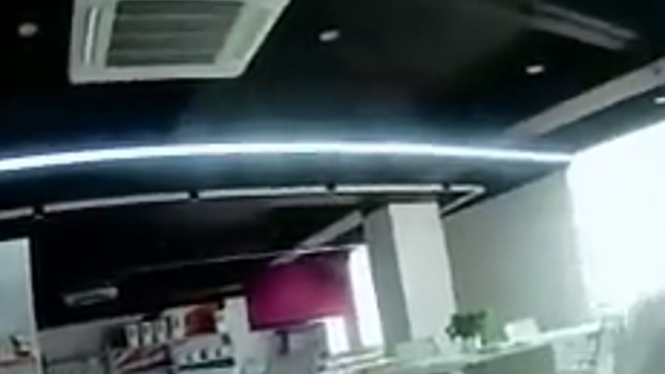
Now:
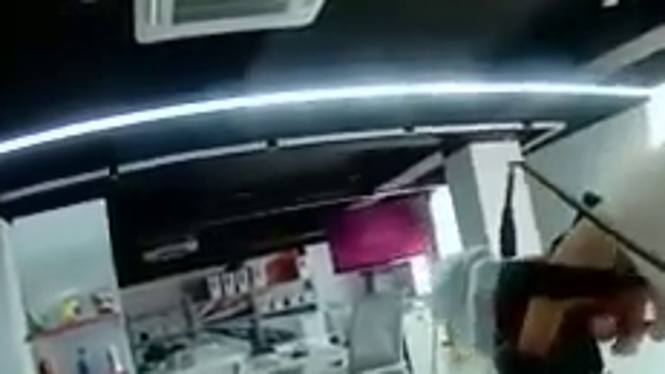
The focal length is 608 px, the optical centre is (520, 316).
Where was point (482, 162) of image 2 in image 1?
[400, 223]
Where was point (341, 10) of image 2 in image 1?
[269, 64]
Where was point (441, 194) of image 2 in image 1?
[360, 253]
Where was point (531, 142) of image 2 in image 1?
[449, 204]
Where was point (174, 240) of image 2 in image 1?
[94, 285]
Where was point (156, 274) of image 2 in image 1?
[76, 318]
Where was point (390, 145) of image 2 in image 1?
[310, 202]
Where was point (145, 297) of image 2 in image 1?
[65, 340]
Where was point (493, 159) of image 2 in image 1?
[412, 220]
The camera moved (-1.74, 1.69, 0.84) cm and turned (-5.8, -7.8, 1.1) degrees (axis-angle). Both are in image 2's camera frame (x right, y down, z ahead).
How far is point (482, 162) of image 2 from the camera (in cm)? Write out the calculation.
In image 1: (400, 223)
Lens distortion: small
With the camera's turn undone = (400, 223) rotated by (5.8, 7.8, -1.1) degrees = (480, 163)
Shift in x = 480 − 482 = -2 px, too small to triangulate
Depth by eye ≈ 504.8 cm
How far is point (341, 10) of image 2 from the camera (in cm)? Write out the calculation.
In image 1: (269, 64)
Lens distortion: too large to triangulate
Depth by eye ≈ 292.0 cm
